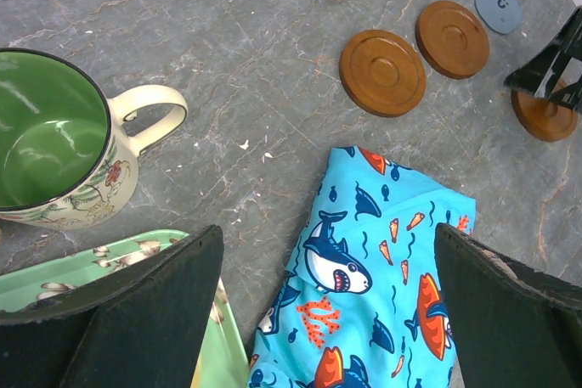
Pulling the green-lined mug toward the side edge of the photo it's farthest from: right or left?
right
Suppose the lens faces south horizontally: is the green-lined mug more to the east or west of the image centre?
east
